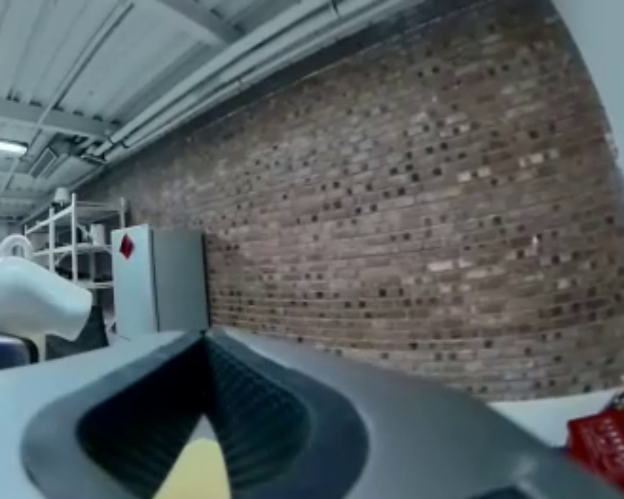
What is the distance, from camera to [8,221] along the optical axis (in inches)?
135.00

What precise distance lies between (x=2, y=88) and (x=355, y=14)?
2.854m

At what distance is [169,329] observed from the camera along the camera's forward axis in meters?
1.768

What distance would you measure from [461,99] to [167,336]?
1.722 meters

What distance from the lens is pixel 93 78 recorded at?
1624 millimetres

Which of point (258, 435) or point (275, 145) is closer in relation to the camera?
point (258, 435)

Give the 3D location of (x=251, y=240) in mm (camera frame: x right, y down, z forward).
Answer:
(-413, -59, 1989)

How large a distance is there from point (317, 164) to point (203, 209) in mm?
1012

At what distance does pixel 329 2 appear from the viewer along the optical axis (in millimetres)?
1250

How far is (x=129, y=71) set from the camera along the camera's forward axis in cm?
170.5

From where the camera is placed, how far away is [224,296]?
212.2cm

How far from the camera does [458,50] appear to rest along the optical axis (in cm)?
134.4

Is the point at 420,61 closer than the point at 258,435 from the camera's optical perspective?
No

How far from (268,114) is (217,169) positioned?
598 millimetres

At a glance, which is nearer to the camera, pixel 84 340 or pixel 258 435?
pixel 258 435

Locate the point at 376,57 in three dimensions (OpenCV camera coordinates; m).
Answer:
(0.451, -1.088, 1.526)

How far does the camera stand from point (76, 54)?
4.181ft
